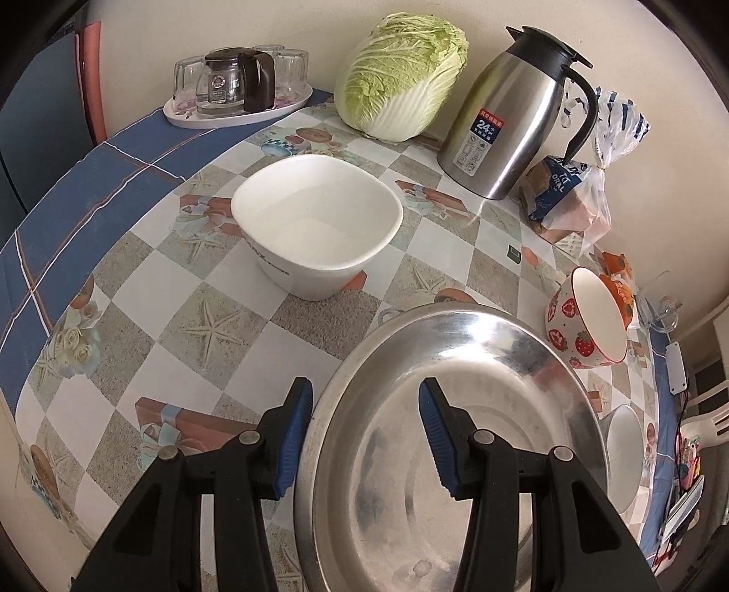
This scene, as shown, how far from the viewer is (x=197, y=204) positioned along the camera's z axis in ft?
0.745

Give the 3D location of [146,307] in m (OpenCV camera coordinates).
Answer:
(-0.170, -0.004, 0.171)

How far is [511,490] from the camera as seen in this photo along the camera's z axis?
0.051m

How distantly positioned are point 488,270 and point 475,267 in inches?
0.69

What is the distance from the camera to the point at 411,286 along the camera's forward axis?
24.2 cm

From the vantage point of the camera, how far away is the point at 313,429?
0.309 ft

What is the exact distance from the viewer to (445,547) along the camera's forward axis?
104 mm

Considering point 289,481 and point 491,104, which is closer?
point 289,481

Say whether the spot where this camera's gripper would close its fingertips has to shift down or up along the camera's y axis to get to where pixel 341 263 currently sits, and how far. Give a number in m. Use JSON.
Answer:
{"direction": "up", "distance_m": 0.062}

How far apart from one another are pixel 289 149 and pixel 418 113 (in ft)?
0.564

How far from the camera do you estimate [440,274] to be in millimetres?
257

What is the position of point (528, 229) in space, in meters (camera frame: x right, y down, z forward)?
(0.243, -0.124, 0.348)

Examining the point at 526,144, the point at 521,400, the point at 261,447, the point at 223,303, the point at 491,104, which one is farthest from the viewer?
the point at 526,144

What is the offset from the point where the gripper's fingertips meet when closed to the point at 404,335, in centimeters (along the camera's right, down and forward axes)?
(2.0, -2.4, 0.4)

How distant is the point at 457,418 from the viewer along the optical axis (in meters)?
0.086

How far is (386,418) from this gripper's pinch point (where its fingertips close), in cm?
2.2

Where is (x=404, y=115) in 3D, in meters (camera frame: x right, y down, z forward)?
(0.053, -0.255, 0.293)

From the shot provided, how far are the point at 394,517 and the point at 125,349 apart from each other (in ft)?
0.696

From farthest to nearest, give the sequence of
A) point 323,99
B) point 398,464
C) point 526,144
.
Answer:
point 323,99 > point 526,144 > point 398,464

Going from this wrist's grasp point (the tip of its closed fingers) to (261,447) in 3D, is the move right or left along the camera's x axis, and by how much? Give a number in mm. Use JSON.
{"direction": "left", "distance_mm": 29}

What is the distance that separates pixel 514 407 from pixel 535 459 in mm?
104

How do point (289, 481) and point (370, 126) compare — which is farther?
point (370, 126)

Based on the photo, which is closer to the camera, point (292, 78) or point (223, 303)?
point (223, 303)

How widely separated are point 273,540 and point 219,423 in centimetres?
8.5

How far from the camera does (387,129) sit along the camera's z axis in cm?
31.8

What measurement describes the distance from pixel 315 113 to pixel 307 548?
0.498 metres

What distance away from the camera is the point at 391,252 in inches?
10.05
